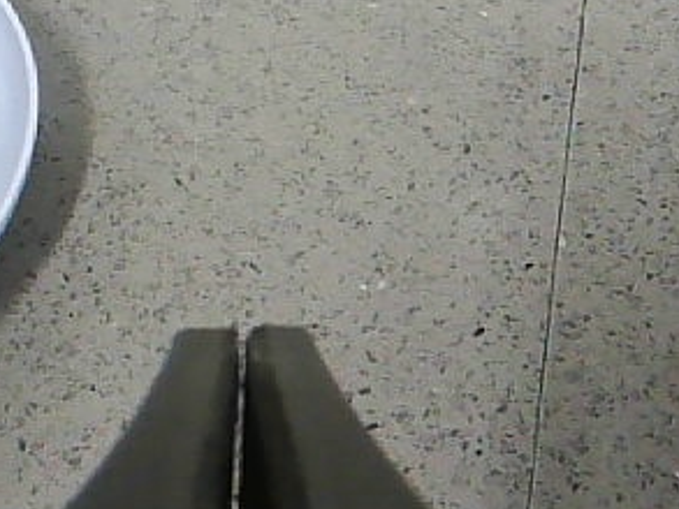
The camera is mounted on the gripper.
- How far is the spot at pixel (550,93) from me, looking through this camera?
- Approximately 0.397 m
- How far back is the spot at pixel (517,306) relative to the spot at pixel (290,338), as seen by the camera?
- Approximately 0.234 m
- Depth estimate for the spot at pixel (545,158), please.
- Approximately 0.380 m
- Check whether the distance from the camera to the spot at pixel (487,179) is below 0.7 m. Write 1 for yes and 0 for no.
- 1
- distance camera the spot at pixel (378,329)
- Approximately 0.341 m
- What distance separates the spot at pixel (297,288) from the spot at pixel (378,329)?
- Approximately 0.028 m
